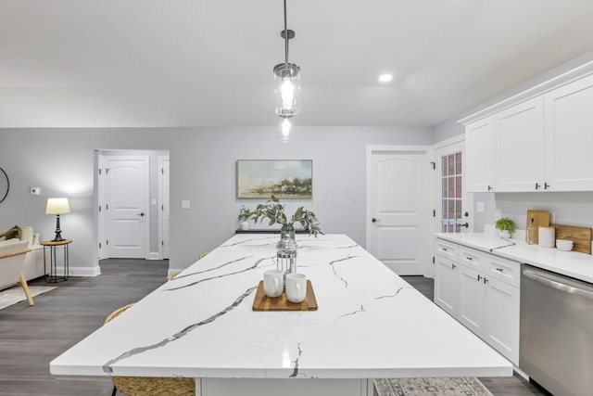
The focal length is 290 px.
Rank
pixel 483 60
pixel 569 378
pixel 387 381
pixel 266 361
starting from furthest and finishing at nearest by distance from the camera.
pixel 483 60, pixel 387 381, pixel 569 378, pixel 266 361

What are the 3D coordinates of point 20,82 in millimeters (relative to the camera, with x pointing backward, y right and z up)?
(-3119, -3003, 1262)

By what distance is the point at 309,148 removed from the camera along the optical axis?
14.4 feet

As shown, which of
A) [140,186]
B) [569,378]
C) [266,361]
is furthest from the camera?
[140,186]

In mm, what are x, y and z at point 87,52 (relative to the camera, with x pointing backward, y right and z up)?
(-2475, -1806, 1257)

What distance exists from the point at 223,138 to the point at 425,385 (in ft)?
12.6

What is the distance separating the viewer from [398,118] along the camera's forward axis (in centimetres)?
406

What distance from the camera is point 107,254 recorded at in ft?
18.9

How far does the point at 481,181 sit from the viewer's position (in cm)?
283

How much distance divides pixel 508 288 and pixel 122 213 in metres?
6.22

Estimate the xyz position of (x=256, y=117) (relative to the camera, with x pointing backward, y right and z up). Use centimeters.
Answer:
(-405, -57, 114)

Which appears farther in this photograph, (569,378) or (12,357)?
(12,357)

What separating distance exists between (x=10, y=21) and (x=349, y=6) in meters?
2.41

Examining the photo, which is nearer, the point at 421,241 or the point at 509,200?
the point at 509,200

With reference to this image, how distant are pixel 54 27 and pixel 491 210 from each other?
4.24m

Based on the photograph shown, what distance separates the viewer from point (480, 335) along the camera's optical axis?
93.0 inches

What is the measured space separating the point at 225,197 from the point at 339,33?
2.92m

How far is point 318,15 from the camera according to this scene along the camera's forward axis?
6.45 feet

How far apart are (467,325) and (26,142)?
6.37 metres

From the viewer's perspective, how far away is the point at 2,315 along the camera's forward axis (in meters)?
3.02

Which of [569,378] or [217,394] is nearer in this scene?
[217,394]

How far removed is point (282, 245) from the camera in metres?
1.36

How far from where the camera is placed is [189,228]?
4.43 meters
